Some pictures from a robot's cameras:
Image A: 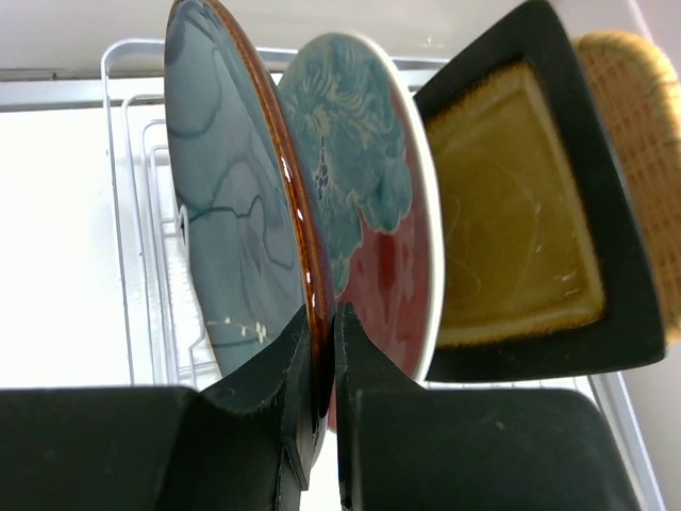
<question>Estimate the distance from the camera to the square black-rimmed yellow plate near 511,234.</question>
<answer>About 25.7 cm.</answer>
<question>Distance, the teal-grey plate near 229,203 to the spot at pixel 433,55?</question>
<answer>About 38.2 cm.</answer>
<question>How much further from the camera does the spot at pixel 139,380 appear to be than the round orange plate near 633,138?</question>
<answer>About 6.7 cm.</answer>
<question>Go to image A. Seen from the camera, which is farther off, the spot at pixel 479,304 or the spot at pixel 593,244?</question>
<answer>The spot at pixel 479,304.</answer>
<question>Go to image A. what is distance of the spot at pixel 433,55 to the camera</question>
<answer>About 48.4 cm.</answer>
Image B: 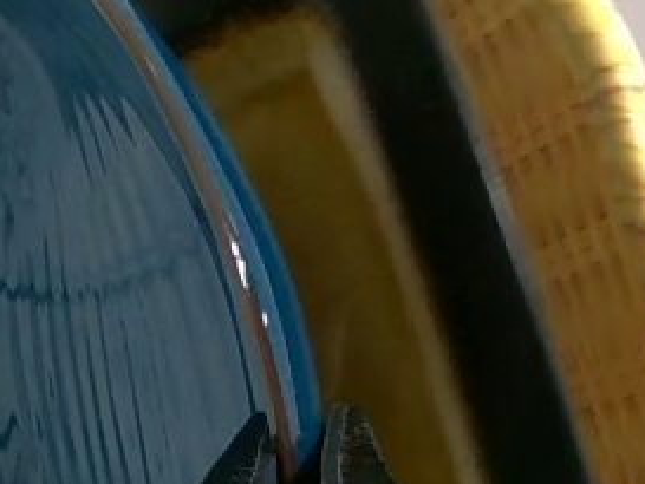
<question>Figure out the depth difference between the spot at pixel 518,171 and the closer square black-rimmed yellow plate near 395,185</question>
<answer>About 5.2 cm.</answer>
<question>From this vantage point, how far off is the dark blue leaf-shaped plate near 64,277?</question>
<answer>About 17.3 cm.</answer>
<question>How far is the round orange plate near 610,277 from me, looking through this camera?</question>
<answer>About 21.6 cm.</answer>
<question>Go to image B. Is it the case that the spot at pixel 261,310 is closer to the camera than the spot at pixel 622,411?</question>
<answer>Yes.</answer>
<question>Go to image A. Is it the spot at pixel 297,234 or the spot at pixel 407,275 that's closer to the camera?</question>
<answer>The spot at pixel 297,234.</answer>
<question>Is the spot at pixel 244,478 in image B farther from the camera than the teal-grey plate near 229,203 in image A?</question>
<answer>No.</answer>
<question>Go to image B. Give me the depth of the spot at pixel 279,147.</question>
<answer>About 21.1 cm.</answer>
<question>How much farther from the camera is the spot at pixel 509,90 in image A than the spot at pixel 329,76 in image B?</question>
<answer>5.0 cm.</answer>
